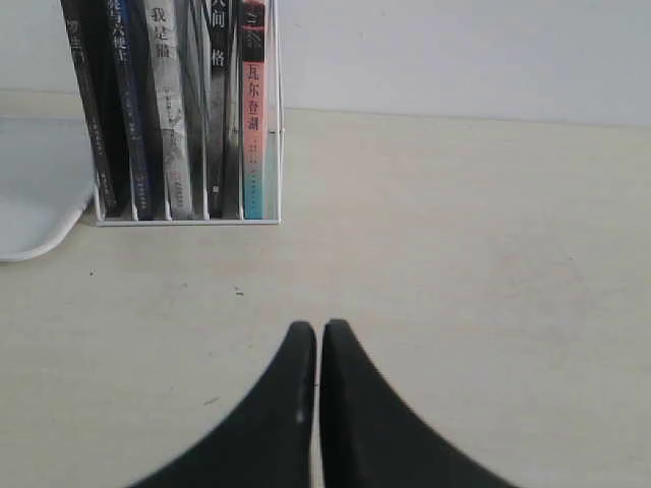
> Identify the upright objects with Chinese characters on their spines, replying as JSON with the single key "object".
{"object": "books"}
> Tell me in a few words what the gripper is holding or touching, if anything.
Nothing
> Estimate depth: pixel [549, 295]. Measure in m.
0.390 m
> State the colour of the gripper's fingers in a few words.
Black
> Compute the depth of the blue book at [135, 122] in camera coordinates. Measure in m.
0.400 m
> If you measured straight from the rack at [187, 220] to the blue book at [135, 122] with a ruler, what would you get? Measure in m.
0.098 m
